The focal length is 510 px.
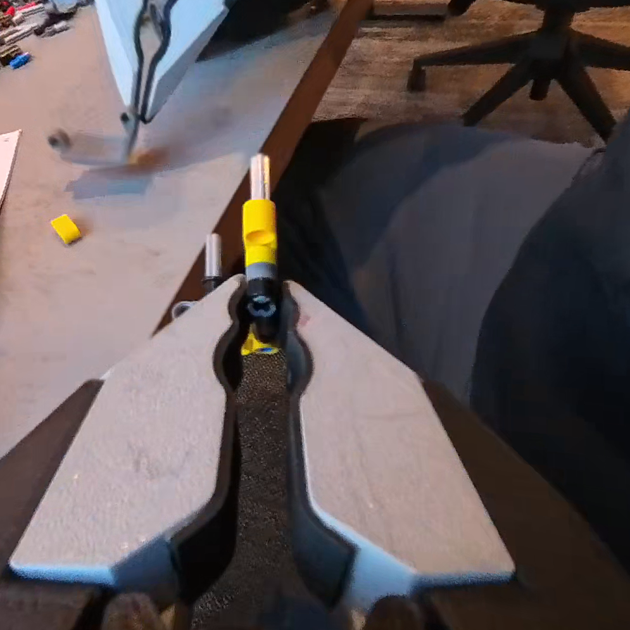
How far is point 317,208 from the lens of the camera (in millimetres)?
382

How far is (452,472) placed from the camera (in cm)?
7.9

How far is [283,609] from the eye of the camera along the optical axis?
165 mm

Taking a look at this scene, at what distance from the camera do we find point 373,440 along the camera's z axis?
0.083m
